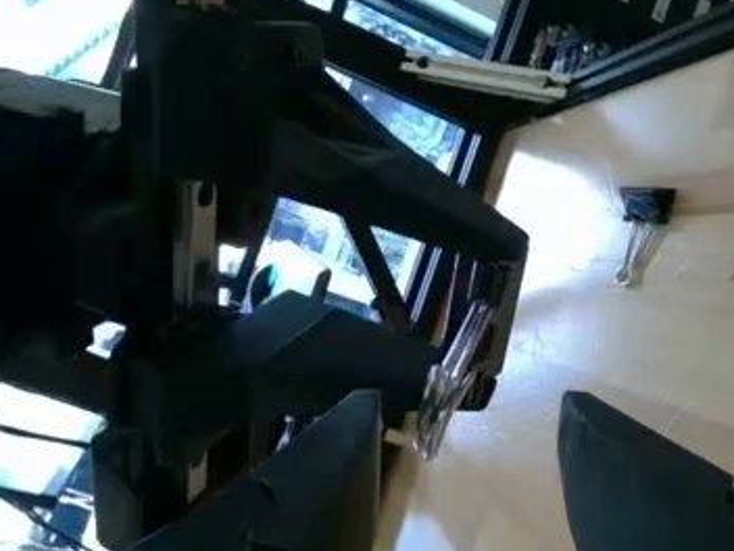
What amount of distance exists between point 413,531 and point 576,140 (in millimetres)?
320

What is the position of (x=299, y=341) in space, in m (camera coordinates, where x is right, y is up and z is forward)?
(-0.017, -0.017, 0.172)

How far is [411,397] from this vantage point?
0.509 ft

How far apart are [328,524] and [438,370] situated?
0.084 meters

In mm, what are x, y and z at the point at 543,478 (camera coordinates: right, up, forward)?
(101, -116, 375)

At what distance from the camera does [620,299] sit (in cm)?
36.3

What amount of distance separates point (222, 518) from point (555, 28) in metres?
0.647

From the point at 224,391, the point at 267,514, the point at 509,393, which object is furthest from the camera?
the point at 509,393

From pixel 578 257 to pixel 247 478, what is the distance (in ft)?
1.245

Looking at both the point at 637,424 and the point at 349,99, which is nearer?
the point at 637,424

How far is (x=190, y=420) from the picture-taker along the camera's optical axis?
0.161 metres

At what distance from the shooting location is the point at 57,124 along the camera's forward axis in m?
0.154

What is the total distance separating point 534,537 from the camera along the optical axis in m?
0.362

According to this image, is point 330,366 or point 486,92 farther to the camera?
point 486,92

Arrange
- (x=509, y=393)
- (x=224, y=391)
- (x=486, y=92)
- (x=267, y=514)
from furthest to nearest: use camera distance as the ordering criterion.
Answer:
(x=486, y=92) > (x=509, y=393) > (x=224, y=391) > (x=267, y=514)

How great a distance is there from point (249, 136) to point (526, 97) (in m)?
0.459

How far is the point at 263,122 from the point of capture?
141 mm

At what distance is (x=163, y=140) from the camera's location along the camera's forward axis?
140 millimetres

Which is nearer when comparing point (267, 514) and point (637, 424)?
point (267, 514)

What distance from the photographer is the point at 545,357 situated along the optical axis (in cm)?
41.9

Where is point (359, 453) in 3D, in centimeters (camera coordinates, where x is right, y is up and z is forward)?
(-0.1, -2.1, 7.9)

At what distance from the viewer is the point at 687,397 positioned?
28.8 centimetres
